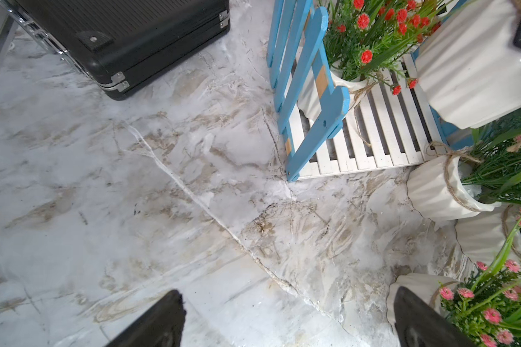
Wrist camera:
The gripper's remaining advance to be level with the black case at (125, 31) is 22.2 cm.
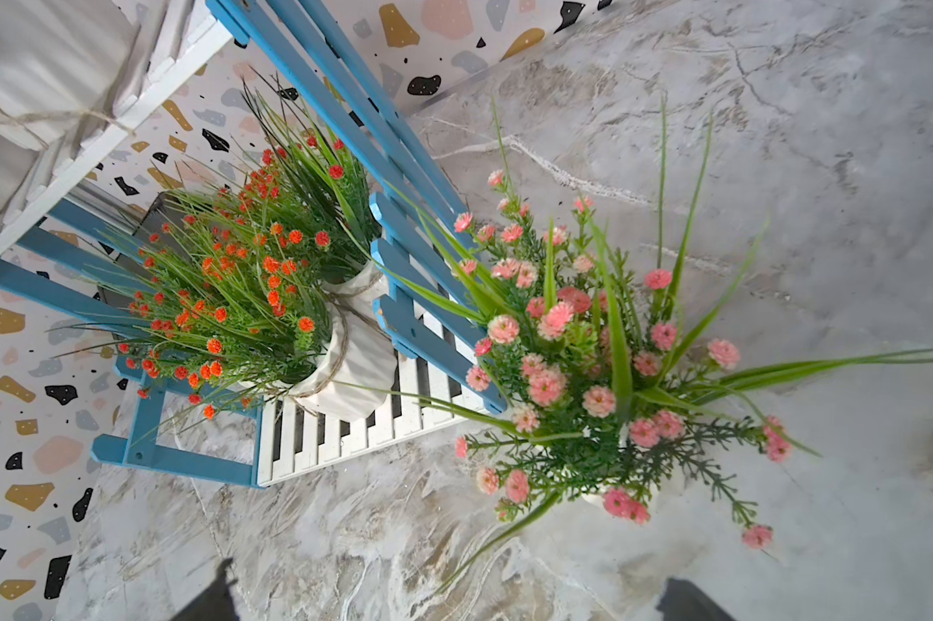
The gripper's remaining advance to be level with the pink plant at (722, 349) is 8.2 cm.
